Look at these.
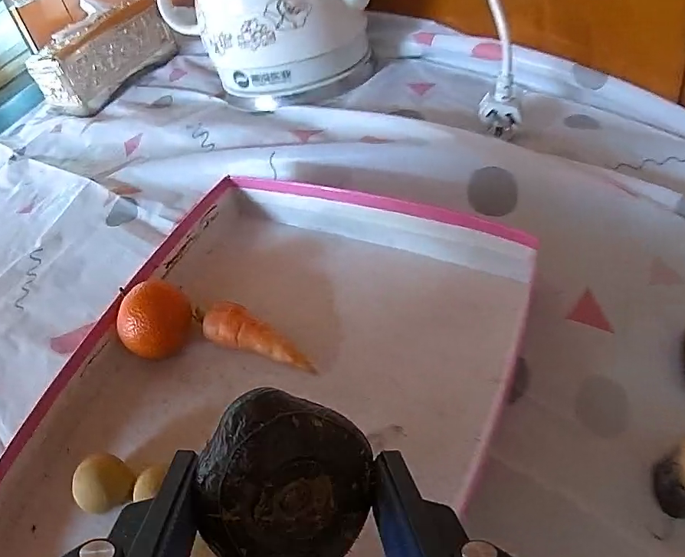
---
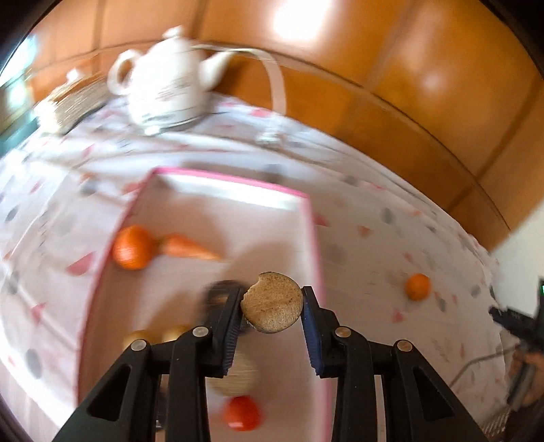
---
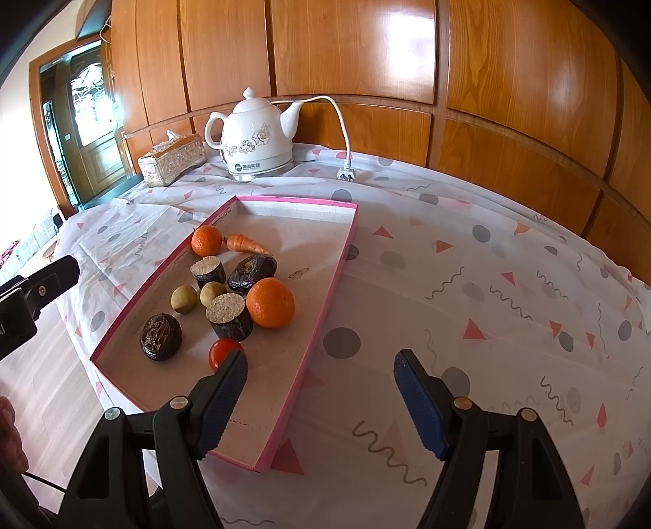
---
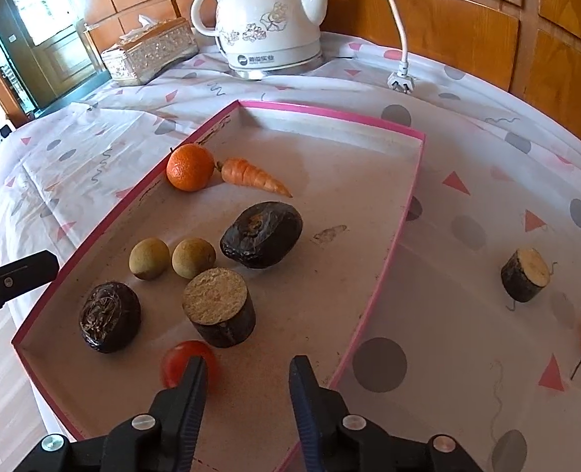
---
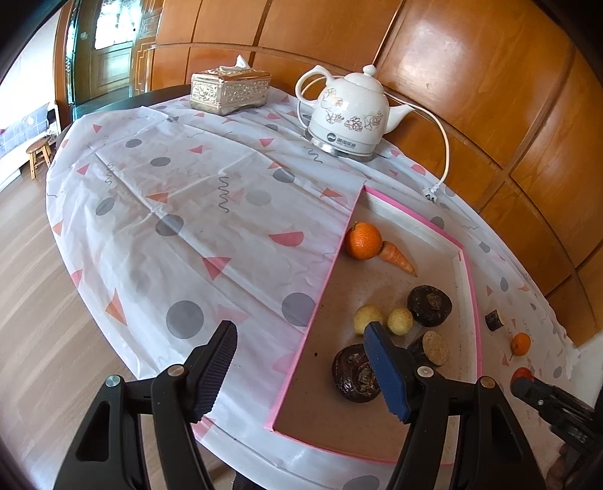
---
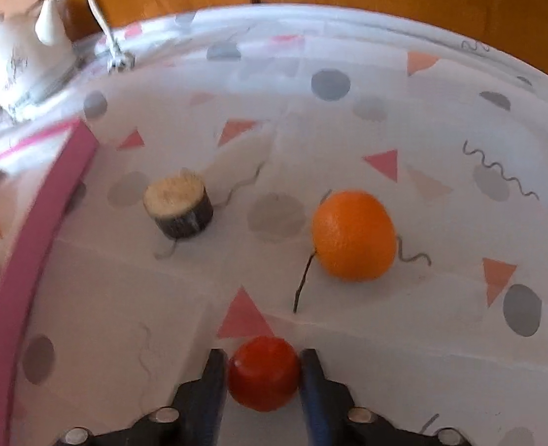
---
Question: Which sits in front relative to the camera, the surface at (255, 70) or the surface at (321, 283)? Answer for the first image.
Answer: The nearer one is the surface at (321, 283).

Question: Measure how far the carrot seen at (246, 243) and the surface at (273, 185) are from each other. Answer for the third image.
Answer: It comes to 0.194 m.

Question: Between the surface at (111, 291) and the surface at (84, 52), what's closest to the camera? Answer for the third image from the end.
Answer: I'd say the surface at (111, 291).

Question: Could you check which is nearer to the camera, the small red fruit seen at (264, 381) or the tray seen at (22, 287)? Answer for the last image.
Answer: Closer: the small red fruit

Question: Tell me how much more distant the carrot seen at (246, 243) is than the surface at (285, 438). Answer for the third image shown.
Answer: It's 0.130 m deeper.

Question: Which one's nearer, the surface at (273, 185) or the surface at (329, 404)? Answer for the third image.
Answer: The surface at (329, 404) is nearer the lens.

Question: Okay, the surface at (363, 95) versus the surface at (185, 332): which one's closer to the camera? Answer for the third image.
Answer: The surface at (185, 332) is in front.

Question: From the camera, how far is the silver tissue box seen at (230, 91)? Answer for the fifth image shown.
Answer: 0.380 m from the camera.

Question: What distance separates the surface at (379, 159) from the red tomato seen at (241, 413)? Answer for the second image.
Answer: approx 0.508 m

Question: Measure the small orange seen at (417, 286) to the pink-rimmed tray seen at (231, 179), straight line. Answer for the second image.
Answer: Roughly 0.287 m.

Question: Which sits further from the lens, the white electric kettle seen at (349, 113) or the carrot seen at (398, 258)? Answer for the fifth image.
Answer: The white electric kettle is further away.

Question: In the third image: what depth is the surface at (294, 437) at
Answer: That's 0.150 m.

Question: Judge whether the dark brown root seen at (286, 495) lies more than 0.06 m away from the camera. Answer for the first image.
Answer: yes

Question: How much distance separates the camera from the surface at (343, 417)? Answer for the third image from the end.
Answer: The camera is 0.075 m from the surface at (343, 417).

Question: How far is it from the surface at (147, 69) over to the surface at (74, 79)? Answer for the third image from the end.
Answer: I'd say 3.861 m.

